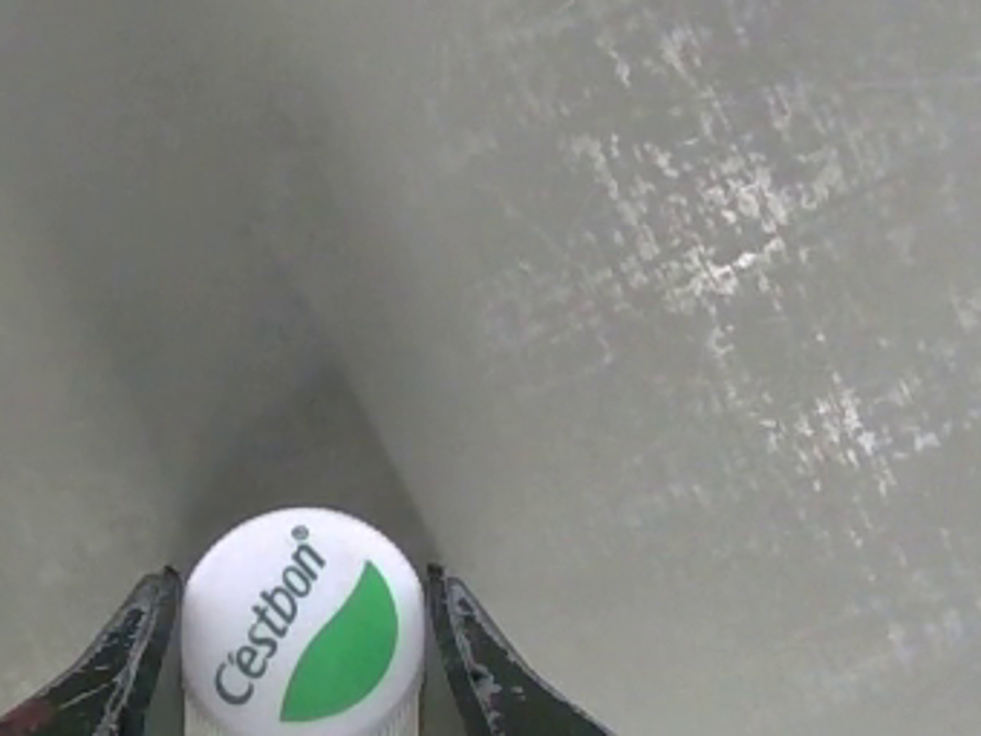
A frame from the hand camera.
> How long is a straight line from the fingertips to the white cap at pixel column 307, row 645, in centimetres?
2 cm
